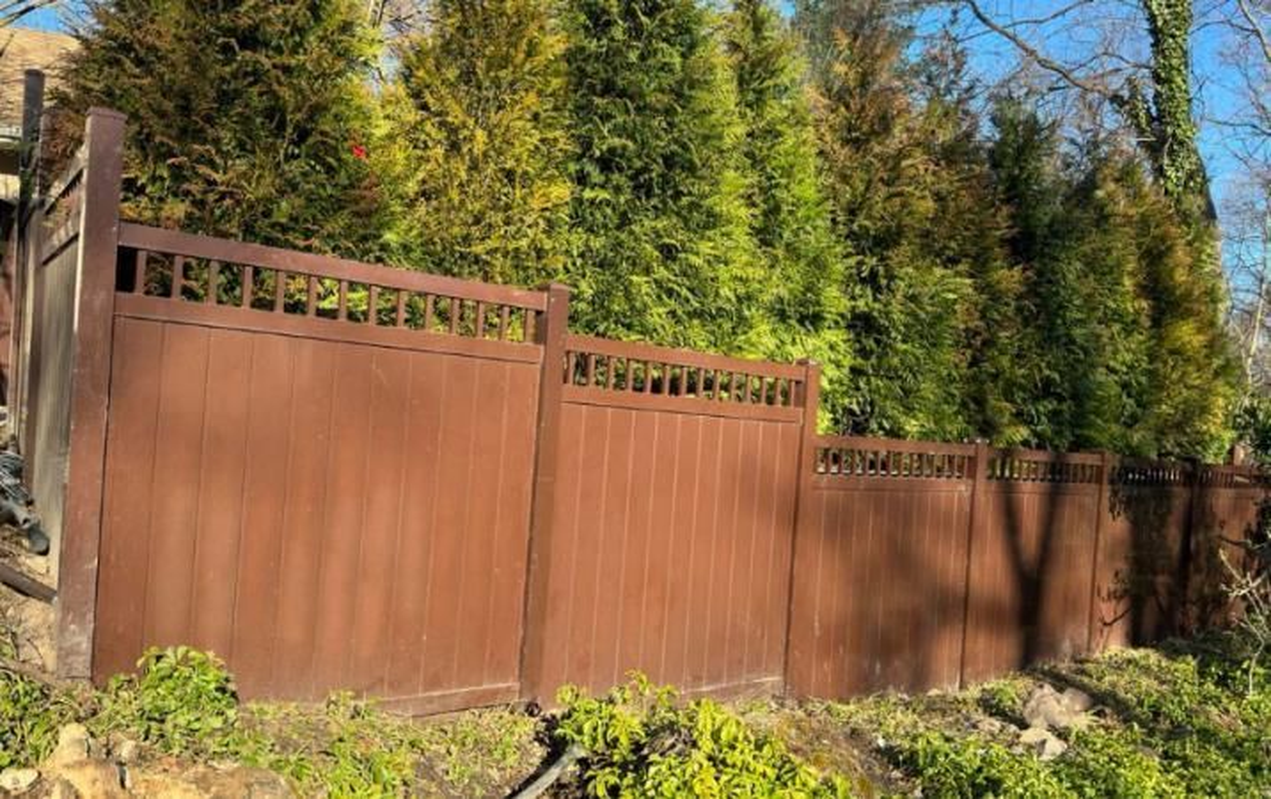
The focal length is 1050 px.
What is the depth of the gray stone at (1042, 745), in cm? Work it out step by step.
Endpoints: (1023, 730), (1061, 755)
Real size ≈ 25.1 cm
Size in pixels = √((1061 − 1023)² + (755 − 730)²) = 45 px
Depth = focal length × real size / size in pixels = 1050 × 25.1 / 45 = 585.7 cm
